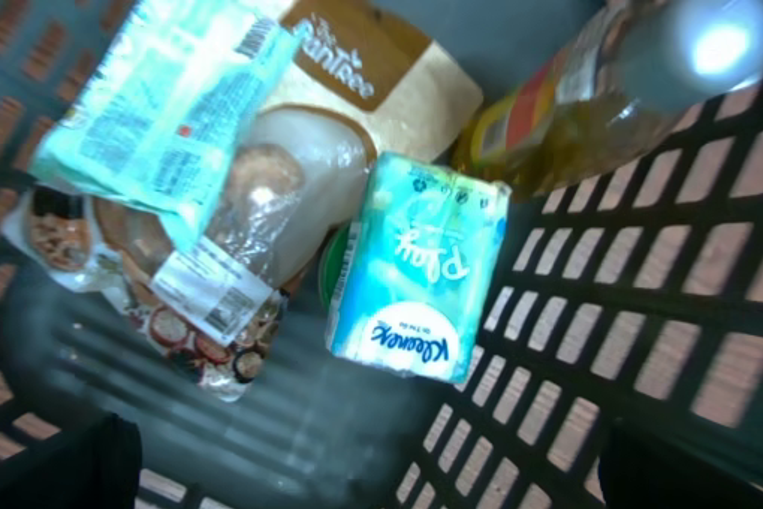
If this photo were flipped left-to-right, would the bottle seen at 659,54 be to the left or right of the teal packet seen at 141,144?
left
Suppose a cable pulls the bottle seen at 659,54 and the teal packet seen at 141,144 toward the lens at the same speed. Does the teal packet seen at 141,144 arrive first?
no
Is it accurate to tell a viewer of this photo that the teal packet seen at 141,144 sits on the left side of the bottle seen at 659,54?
yes
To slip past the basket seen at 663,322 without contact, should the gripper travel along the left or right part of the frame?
left
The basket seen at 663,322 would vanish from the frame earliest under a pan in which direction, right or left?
left
